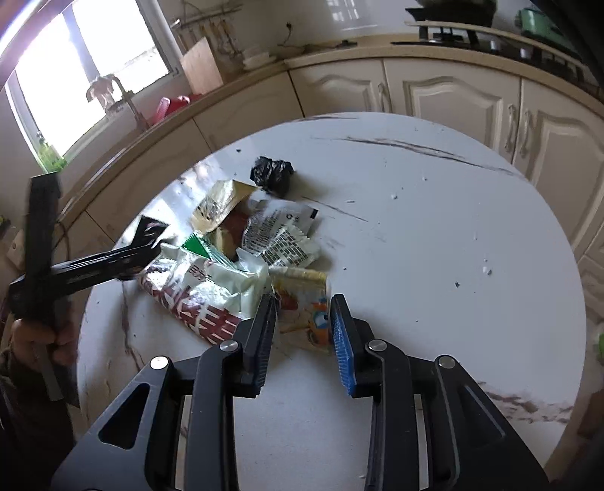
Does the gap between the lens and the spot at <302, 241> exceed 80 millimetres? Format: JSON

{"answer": true}

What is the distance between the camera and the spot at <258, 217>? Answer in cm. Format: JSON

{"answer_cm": 18.6}

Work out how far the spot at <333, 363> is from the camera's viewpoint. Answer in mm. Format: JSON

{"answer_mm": 110}

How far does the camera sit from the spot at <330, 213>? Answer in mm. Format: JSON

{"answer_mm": 186}

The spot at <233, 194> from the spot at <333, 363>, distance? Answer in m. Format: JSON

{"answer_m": 0.156}

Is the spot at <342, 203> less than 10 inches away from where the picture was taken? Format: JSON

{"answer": true}

